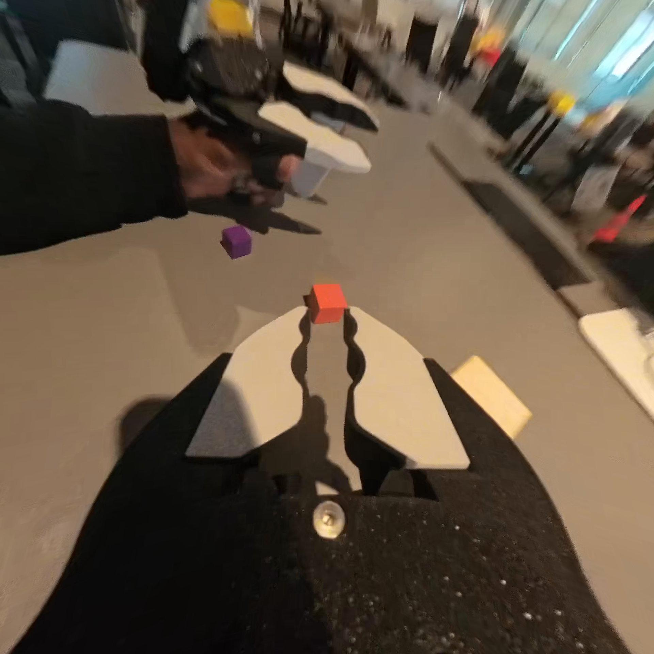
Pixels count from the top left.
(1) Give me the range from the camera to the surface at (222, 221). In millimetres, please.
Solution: 286mm.
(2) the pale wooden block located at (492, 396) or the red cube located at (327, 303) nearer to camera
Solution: The pale wooden block.
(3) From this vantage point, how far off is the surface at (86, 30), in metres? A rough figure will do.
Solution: 1.24m.
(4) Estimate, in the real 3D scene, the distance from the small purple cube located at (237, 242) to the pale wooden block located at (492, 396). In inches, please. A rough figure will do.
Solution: 9in.
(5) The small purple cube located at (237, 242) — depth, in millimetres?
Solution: 249mm.
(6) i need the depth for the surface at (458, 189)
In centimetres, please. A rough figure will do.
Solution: 48cm.
